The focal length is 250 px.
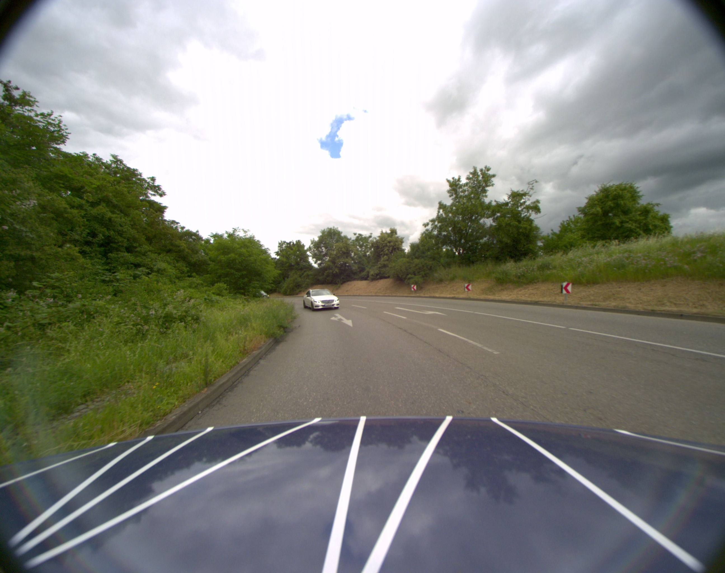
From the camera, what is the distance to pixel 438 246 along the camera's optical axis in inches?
1190

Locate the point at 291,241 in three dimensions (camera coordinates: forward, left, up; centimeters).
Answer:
(5056, 1435, 945)

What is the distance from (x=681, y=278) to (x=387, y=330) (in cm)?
1177

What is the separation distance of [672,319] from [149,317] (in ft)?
49.3

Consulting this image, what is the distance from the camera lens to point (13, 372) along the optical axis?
376cm

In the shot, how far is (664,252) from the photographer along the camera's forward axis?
11.7 metres

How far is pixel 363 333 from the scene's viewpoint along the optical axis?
8928 mm

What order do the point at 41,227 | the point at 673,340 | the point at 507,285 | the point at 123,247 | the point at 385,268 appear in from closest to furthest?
the point at 673,340
the point at 41,227
the point at 123,247
the point at 507,285
the point at 385,268

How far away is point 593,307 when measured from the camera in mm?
10161

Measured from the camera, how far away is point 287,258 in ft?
157

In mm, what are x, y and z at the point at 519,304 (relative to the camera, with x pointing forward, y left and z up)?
(13268, -8130, -795)

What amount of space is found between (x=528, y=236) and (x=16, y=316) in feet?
87.8

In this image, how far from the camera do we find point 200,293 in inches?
547

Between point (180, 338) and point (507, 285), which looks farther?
point (507, 285)

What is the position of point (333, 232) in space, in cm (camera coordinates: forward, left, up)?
(4307, 519, 958)

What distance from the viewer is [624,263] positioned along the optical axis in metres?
12.2

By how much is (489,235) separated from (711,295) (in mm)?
17093

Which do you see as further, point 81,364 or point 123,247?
point 123,247

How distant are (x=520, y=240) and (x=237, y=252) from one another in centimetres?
2153

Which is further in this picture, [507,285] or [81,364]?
[507,285]

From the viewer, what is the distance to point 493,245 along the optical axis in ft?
83.5

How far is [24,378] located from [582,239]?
104 feet

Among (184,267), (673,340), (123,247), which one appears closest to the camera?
(673,340)
